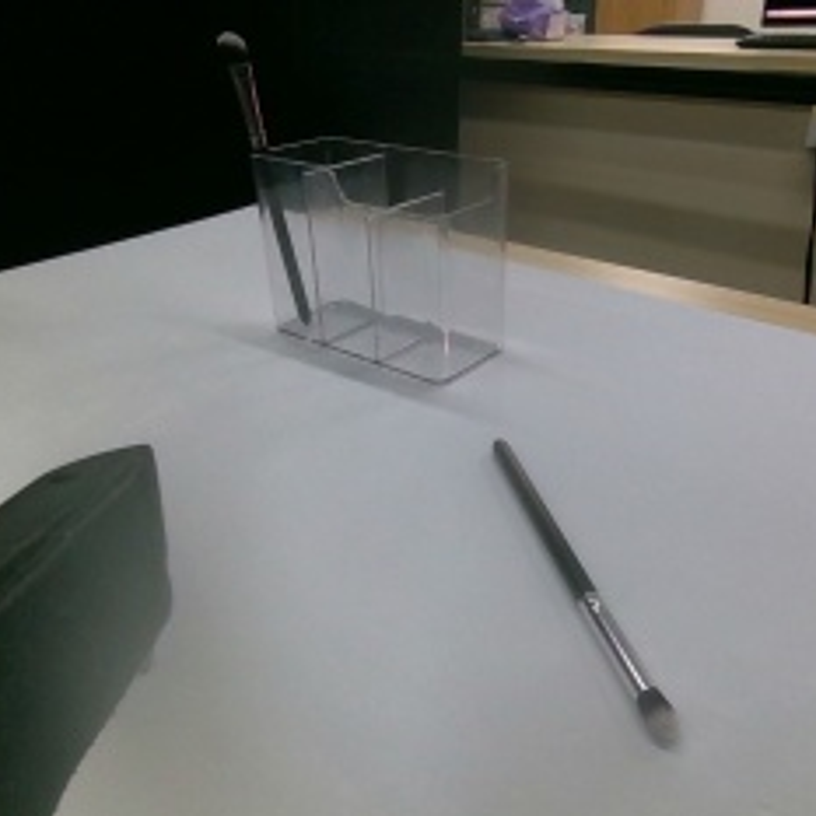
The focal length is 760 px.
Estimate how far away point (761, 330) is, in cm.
43.4
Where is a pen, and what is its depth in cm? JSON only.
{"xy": [656, 712], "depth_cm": 20.2}
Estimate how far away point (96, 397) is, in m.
0.374
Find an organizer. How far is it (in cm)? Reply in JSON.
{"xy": [383, 215], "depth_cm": 35.4}
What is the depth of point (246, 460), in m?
0.323
